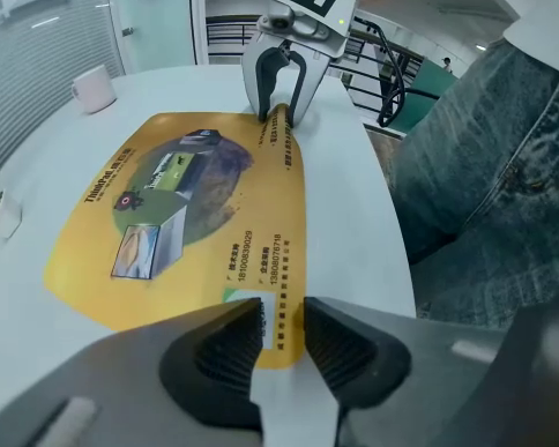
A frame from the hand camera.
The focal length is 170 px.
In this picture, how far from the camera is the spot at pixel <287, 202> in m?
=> 0.154 metres
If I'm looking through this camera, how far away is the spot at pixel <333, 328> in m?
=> 0.072 metres
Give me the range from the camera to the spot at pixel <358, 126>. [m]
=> 0.251 metres
